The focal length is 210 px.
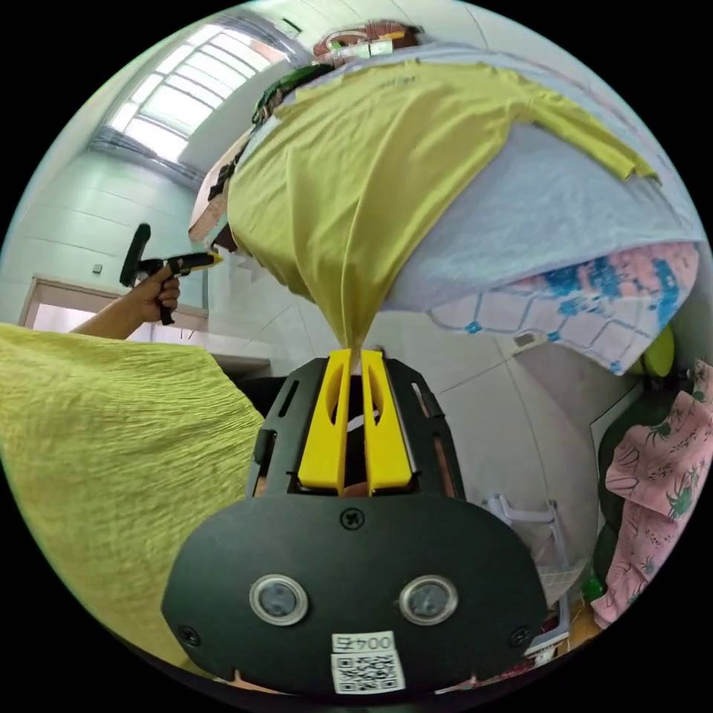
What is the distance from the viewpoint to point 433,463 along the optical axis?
0.062 m

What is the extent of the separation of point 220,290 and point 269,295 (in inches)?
37.35

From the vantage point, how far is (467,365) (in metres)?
0.948

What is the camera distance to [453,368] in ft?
3.217

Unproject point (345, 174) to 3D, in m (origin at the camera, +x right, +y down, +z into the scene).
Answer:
(-0.017, -0.258, 0.216)

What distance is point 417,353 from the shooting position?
107.0 centimetres

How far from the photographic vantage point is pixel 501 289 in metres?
0.148

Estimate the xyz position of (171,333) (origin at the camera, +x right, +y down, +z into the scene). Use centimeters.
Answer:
(-214.9, -32.6, 181.5)

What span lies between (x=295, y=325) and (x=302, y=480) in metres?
1.494

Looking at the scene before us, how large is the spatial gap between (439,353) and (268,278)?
4.874 ft

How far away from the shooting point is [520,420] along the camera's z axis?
801 millimetres

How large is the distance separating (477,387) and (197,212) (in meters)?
2.778

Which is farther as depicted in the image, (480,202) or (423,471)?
(480,202)

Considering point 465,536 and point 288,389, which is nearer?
point 465,536

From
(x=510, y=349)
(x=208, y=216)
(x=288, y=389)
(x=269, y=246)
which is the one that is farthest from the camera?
(x=208, y=216)

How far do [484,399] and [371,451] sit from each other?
1.041 metres

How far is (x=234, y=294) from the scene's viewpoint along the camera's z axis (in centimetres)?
185.9

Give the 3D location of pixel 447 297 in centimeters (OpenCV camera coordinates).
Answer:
(7.9, -5.7, 17.0)

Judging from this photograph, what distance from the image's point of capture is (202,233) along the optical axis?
1.466m

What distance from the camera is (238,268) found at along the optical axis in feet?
6.041

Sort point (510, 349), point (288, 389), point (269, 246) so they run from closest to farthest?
point (288, 389), point (269, 246), point (510, 349)

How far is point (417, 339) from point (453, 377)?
10.77 inches

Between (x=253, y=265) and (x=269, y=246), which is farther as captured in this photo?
(x=253, y=265)
